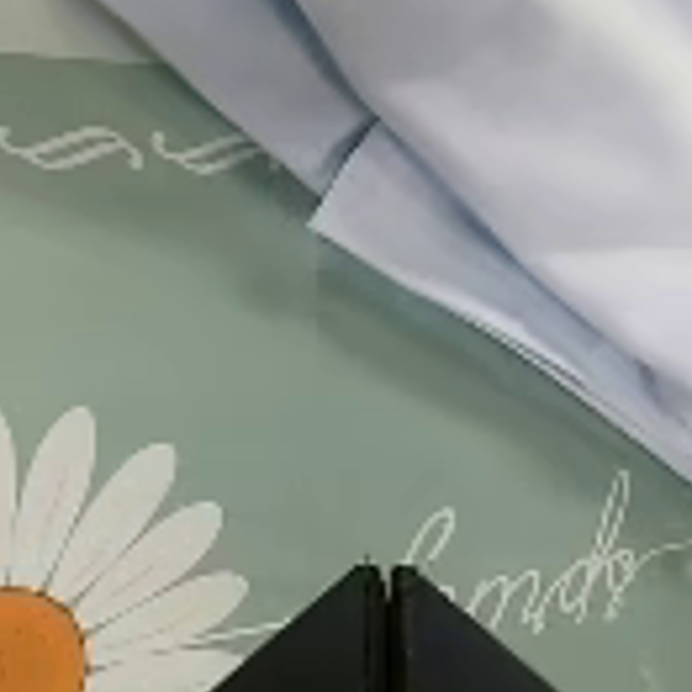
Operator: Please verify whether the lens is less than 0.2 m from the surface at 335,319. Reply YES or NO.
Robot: NO
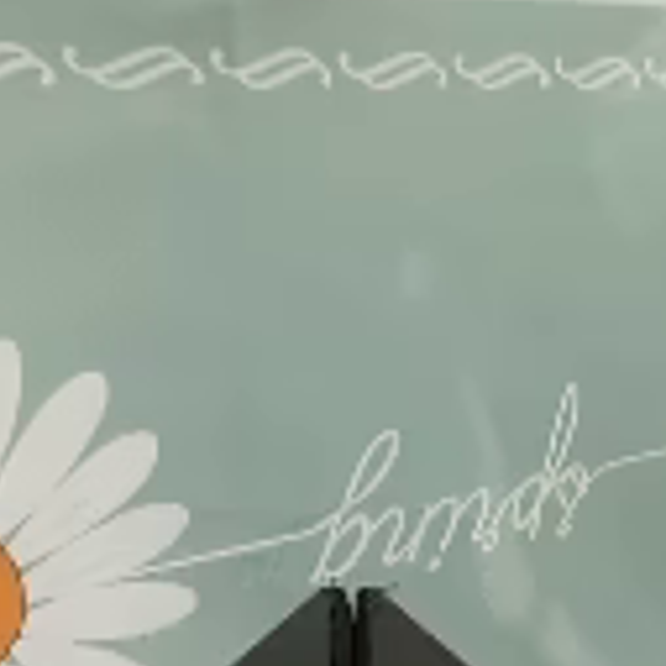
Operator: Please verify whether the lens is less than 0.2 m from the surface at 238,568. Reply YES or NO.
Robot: NO
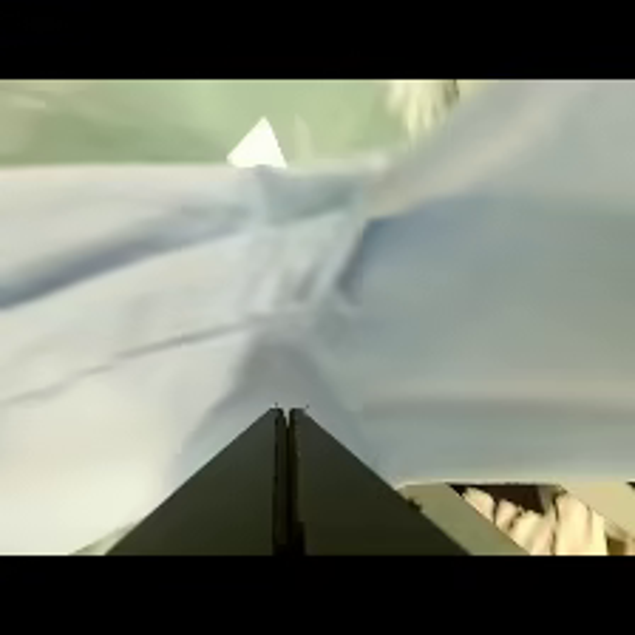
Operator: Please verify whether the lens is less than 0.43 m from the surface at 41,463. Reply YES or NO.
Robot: YES
